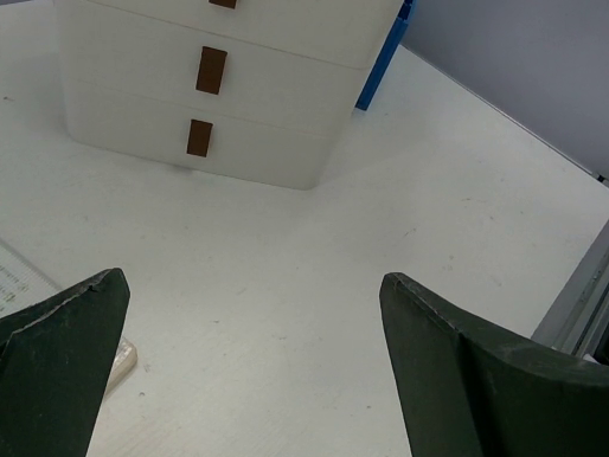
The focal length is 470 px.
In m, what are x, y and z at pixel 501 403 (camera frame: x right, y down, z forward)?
(0.031, 0.027, 0.075)

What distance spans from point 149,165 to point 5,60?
21.8 centimetres

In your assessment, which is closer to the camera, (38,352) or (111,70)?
(38,352)

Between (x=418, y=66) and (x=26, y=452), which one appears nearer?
(x=26, y=452)

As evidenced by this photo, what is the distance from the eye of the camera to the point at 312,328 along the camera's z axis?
40.3cm

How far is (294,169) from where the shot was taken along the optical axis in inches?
18.87

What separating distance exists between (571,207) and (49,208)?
0.62m

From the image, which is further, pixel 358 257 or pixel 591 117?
pixel 591 117

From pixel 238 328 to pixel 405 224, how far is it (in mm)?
232

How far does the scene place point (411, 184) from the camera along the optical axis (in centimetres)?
56.7

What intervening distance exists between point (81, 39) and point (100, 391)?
1.108 feet

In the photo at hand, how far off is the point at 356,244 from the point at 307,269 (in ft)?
0.22

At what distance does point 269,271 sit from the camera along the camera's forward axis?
16.77 inches

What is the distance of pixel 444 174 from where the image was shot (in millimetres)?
599

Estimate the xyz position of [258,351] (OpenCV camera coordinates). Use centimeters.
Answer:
(-3.7, 9.9, 37.5)

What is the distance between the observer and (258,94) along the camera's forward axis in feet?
1.34

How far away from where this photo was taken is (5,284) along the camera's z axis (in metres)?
0.34

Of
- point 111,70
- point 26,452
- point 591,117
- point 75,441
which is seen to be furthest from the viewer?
point 591,117

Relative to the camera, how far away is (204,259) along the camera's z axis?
413mm

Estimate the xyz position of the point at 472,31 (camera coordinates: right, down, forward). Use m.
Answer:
(0.272, -0.321, 0.776)

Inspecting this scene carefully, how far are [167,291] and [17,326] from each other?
0.30 meters

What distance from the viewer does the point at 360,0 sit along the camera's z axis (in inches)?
13.66

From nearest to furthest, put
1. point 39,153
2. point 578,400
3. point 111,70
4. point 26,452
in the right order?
1. point 578,400
2. point 26,452
3. point 111,70
4. point 39,153
